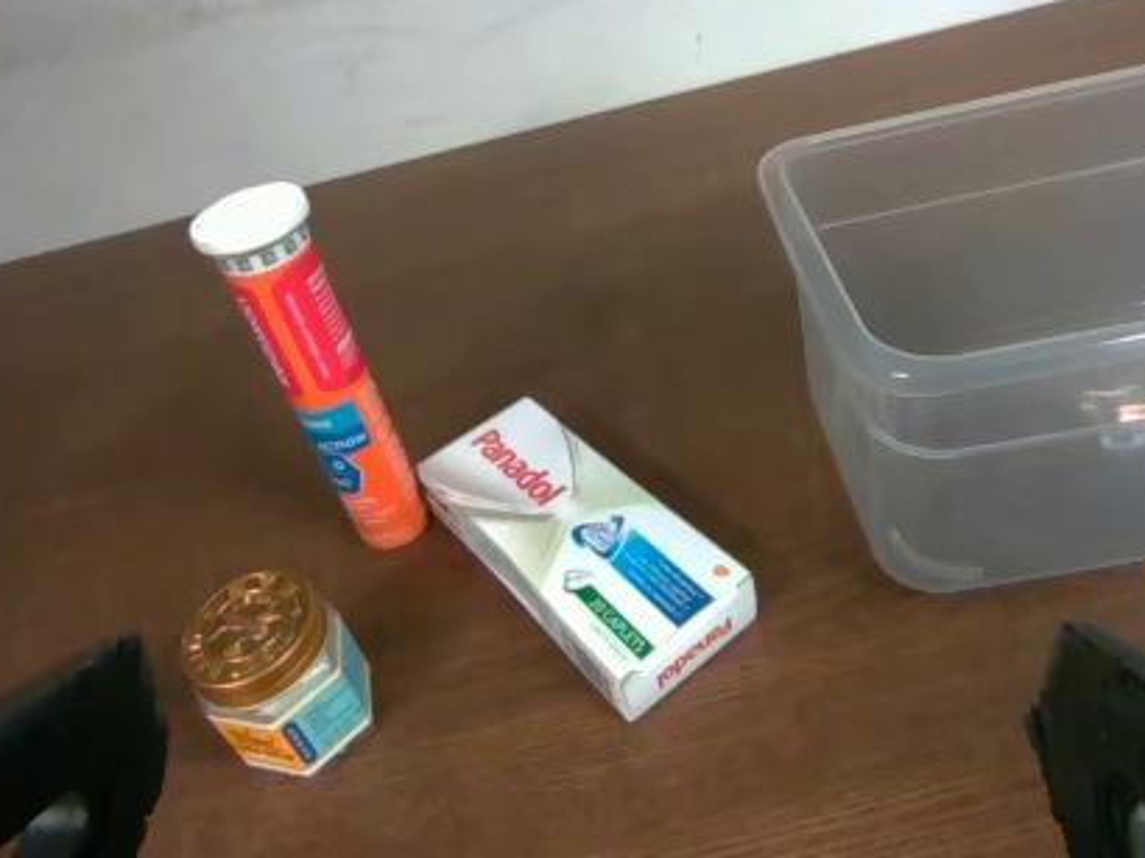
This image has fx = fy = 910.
will need to grip the small white box, how wide is it 5.3 centimeters
How far away from the viewer does the little gold-lidded jar sit? 24.2 centimeters
Estimate depth: the slim orange tube. 28.8 centimeters
